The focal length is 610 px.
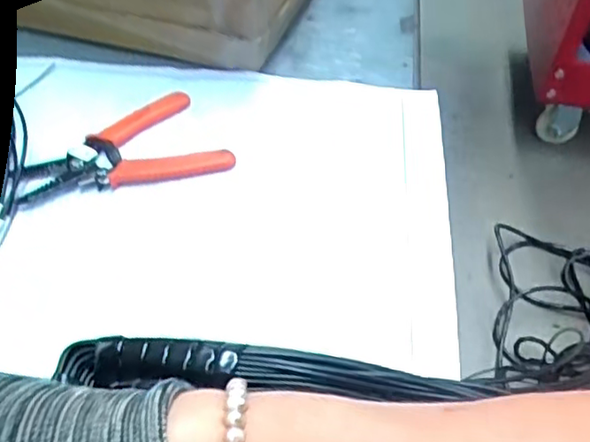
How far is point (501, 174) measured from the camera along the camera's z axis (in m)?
1.15

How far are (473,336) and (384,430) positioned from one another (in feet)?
2.49

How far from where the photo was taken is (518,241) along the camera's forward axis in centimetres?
100.1

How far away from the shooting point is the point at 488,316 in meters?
0.94

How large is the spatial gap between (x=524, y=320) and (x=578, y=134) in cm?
49.7

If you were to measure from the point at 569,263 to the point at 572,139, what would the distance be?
0.35 meters

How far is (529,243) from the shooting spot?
3.299 feet

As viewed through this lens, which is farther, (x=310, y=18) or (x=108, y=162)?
(x=310, y=18)

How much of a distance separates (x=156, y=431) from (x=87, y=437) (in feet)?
0.07

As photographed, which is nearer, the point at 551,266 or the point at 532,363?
the point at 532,363

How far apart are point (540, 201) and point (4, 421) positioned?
1.11 m

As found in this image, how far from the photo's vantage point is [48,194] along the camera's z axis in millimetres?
418

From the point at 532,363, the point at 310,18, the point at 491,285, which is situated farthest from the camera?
the point at 491,285

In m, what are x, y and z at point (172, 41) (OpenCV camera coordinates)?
(-0.110, -0.161, 0.548)

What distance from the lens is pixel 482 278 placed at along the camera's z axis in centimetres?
94.6

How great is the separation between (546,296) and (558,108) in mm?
448

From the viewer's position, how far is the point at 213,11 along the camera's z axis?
49.3 centimetres

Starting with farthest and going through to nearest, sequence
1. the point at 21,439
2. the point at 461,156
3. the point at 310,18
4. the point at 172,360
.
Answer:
the point at 461,156
the point at 310,18
the point at 172,360
the point at 21,439

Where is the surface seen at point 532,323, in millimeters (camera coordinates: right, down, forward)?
(353, 153, 905)

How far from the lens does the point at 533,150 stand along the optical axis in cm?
120.7

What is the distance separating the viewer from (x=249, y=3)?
492 mm

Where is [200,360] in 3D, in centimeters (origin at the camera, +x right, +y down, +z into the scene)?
(-4.8, 7.1, 31.0)
